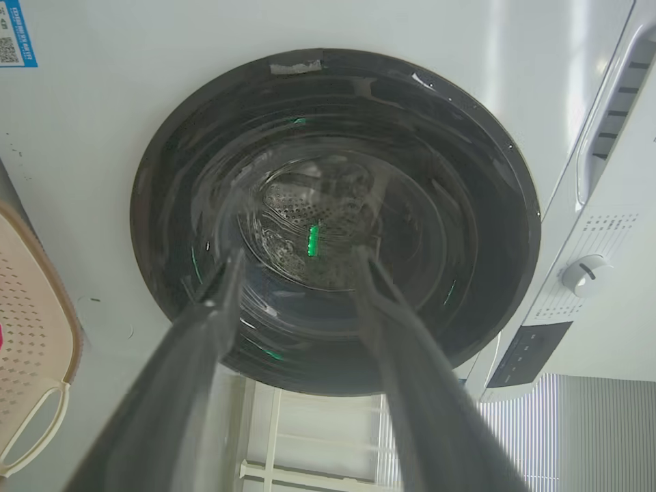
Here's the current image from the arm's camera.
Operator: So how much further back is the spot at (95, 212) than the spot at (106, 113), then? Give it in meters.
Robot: Around 0.080 m
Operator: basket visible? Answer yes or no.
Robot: Yes
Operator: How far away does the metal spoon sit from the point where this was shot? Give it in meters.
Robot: I can't find the metal spoon in this picture.
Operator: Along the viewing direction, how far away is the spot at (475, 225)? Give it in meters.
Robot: Around 0.397 m
